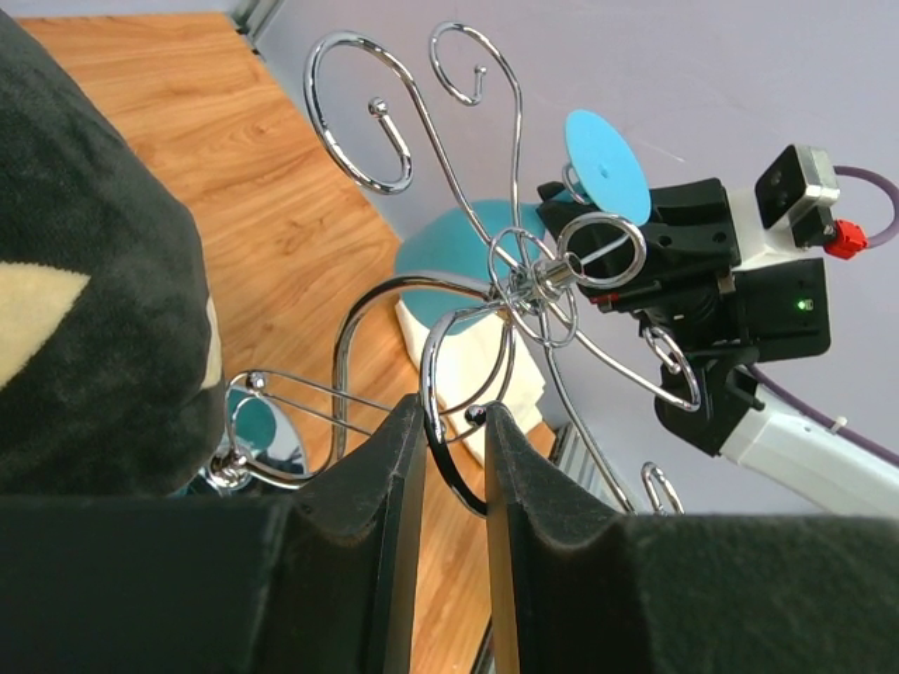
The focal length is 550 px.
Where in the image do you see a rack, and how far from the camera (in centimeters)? (541, 274), 22.8 centimeters
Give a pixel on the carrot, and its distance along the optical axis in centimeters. no carrot in view
